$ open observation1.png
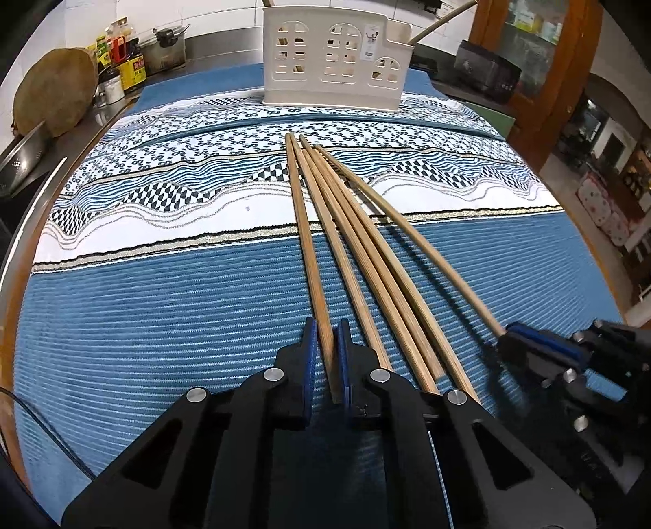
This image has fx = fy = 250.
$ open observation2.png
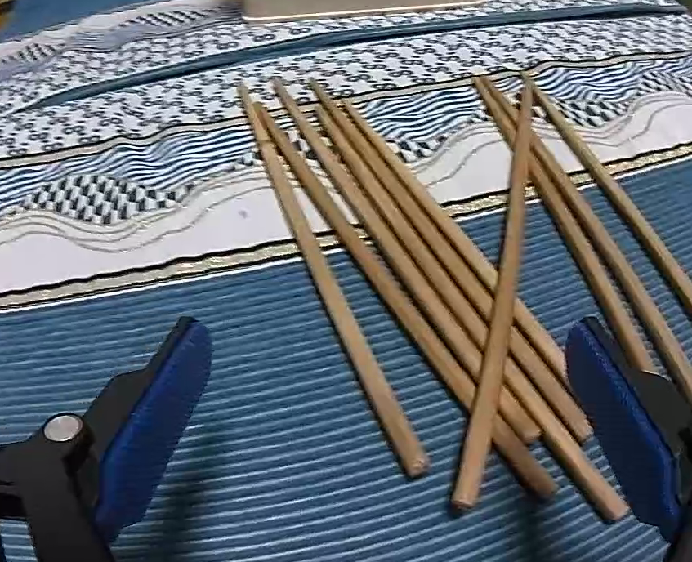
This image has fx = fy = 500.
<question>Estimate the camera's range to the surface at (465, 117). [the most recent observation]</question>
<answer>256mm</answer>
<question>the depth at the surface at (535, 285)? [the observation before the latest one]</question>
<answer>162mm</answer>
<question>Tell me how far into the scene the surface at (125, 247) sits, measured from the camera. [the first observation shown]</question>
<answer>141mm</answer>
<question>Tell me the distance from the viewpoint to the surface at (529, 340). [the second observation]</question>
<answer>171mm</answer>
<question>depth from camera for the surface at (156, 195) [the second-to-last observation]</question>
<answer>173mm</answer>
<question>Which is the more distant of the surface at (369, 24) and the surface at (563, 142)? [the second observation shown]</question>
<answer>The surface at (369, 24)</answer>
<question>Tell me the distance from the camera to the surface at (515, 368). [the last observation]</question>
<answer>163mm</answer>
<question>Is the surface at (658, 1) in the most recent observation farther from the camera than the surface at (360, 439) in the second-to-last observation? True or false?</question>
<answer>True</answer>
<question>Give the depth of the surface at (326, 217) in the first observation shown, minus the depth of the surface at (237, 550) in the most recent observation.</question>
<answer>33mm</answer>
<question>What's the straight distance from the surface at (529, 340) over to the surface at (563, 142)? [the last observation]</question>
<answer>128mm</answer>
